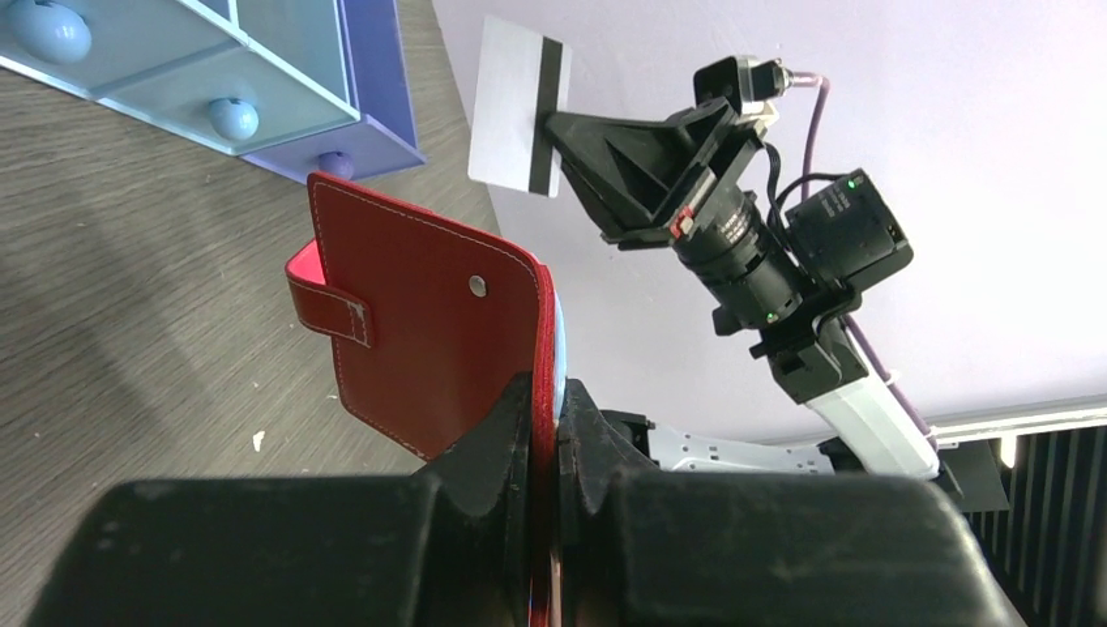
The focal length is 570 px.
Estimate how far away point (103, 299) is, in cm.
21.2
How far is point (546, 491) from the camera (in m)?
0.096
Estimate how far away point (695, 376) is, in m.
0.845
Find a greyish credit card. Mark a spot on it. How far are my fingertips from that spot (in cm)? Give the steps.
Where the fingertips would meet: pixel (541, 384), depth ≈ 14.9 cm
Greyish credit card: pixel (524, 58), depth ≈ 29.6 cm
Ahead = object depth - fingertip depth = 29.6 - 14.9 = 14.7 cm
Right of the fingertips ≈ -1.2 cm
Down from the fingertips ≈ -15.4 cm
Straight-line distance = √(ahead² + right² + down²) = √(14.7² + (-1.2)² + (-15.4)²) = 21.3 cm
